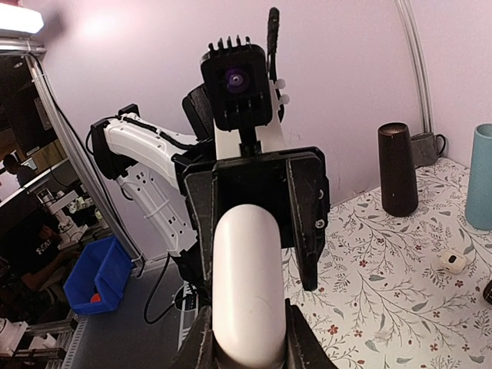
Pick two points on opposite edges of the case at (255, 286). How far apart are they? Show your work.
True span ≈ 2.2 cm
Edge pixels: (212, 286), (283, 286)
Apparent span = 283 - 212 = 71 px
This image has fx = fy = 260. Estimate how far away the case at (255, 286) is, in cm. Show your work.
Distance from the camera = focal length · true span / apparent span = 260 · 2.2 / 71 = 8.1 cm
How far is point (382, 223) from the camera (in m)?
0.569
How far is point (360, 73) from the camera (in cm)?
63.9
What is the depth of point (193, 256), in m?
0.493
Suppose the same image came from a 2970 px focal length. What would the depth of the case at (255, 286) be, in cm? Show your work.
Distance from the camera = focal length · true span / apparent span = 2970 · 2.2 / 71 = 92.0 cm
